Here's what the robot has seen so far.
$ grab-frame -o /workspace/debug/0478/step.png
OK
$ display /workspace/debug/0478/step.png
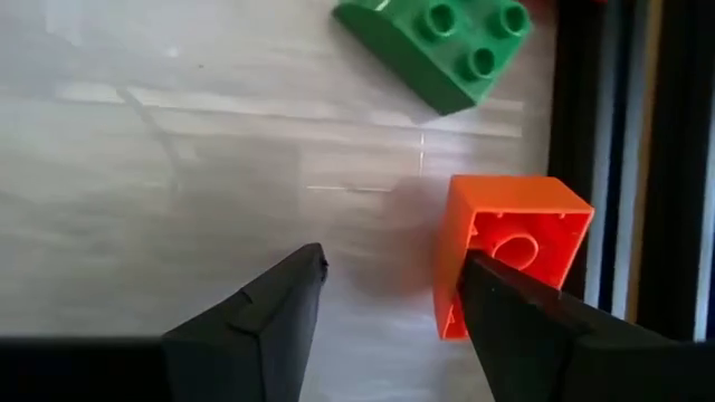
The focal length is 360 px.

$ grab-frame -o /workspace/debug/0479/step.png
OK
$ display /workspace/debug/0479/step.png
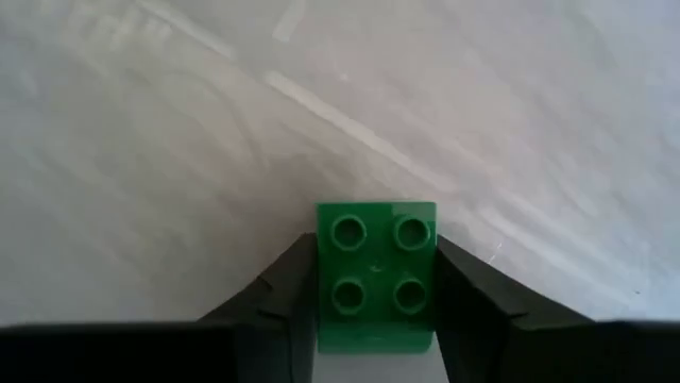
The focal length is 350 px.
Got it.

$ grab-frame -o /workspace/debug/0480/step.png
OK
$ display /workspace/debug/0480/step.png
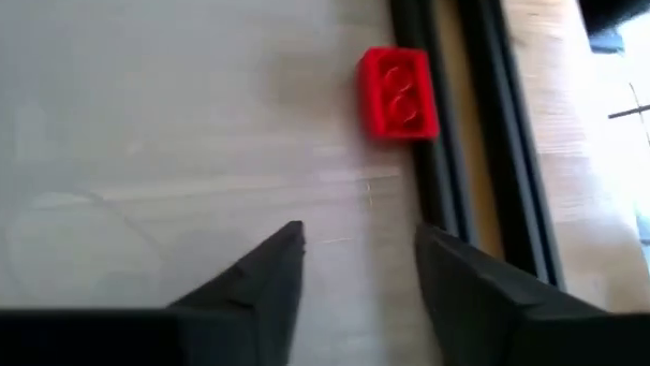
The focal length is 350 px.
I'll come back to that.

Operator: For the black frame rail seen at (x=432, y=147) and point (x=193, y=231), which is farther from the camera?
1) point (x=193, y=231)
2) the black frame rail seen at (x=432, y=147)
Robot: 2) the black frame rail seen at (x=432, y=147)
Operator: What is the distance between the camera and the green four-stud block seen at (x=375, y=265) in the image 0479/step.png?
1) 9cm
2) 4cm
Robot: 1) 9cm
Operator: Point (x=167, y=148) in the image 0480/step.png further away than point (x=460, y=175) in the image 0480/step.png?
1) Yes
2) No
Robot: 2) No
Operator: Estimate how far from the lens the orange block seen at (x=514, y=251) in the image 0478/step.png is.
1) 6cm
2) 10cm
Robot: 2) 10cm
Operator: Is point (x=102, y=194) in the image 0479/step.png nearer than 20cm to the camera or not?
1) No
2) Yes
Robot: 2) Yes
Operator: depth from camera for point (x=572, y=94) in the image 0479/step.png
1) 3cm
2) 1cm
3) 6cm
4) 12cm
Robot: 4) 12cm
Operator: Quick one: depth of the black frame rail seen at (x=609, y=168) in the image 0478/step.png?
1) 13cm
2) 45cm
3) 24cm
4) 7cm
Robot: 1) 13cm
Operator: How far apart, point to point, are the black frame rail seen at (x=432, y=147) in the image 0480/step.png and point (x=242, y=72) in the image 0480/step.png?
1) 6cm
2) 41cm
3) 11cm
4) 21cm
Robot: 3) 11cm
